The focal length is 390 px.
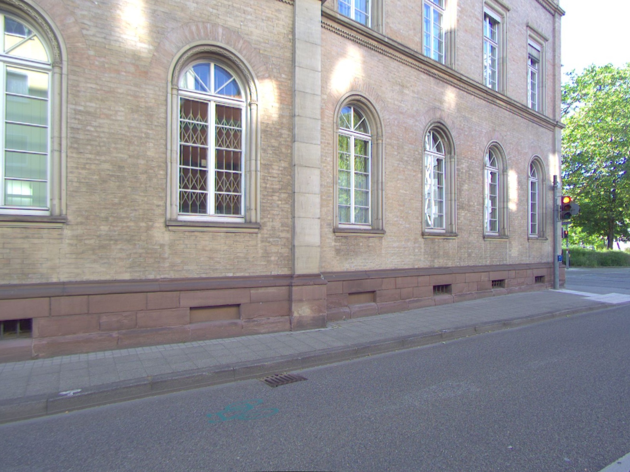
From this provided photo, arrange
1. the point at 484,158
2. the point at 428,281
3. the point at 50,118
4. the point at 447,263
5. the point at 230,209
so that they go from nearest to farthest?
the point at 50,118
the point at 230,209
the point at 428,281
the point at 447,263
the point at 484,158

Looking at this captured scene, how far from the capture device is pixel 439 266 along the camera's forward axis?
10345 mm

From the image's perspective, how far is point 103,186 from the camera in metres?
5.42

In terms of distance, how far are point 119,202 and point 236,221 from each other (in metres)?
1.80

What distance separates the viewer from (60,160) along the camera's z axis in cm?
514

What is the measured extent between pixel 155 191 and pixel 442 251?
753 centimetres

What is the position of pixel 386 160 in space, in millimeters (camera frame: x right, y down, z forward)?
(1637, -1673, 9022)

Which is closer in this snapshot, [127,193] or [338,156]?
[127,193]

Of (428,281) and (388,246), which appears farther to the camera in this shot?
(428,281)

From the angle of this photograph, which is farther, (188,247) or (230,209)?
(230,209)

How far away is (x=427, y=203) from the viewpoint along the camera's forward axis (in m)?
10.4

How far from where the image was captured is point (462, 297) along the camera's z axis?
10.8 m

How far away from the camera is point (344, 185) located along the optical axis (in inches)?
340

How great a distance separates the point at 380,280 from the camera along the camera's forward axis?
8.73m

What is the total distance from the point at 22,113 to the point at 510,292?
41.3ft

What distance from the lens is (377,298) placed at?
8.69m

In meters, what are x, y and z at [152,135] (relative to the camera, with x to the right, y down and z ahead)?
(-2.45, -1.45, 5.73)

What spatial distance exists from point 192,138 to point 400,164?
4969 mm

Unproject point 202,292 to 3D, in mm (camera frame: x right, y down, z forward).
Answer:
(-1773, 852, 6032)

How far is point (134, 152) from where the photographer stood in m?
5.56

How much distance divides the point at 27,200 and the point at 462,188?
33.0 ft

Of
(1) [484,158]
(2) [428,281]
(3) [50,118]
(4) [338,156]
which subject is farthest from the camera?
(1) [484,158]

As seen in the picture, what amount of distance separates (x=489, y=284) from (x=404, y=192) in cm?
482
